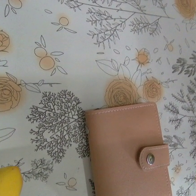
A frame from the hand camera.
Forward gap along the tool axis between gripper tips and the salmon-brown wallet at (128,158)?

5 centimetres or so.

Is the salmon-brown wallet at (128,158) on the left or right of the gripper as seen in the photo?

Right, no doubt.

